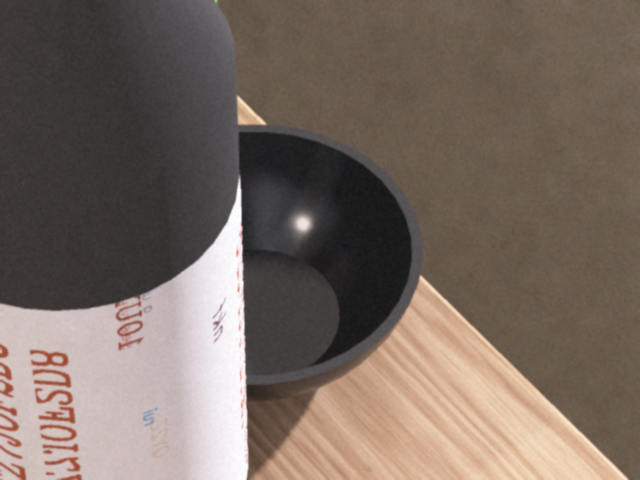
the spot at (247,73) range from camera:
1.51 metres
the spot at (590,389) depth value:
1.35 metres
farther item, the spot at (237,282) vs the spot at (257,279):
the spot at (257,279)
depth difference (the spot at (617,439) farther than the spot at (87,181)):
0.84 metres
